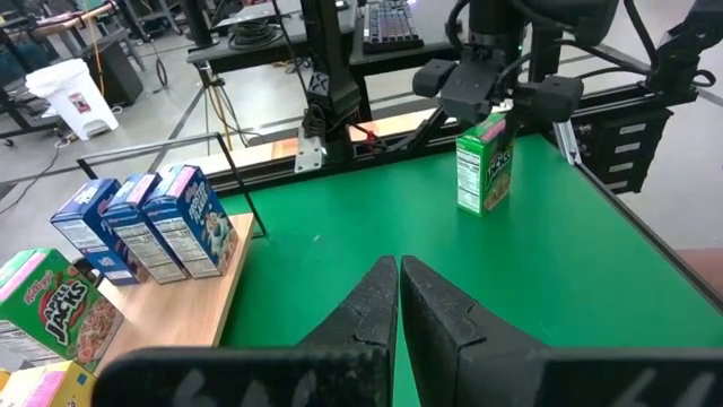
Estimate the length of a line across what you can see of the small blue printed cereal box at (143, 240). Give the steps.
True span: about 12.2 cm
Edges: (127, 179), (153, 276)
Span in pixels = sqrt((153 - 127)^2 + (276 - 179)^2) = 100 px
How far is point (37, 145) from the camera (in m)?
3.329
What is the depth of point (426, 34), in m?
0.975
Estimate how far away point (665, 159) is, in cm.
174.2
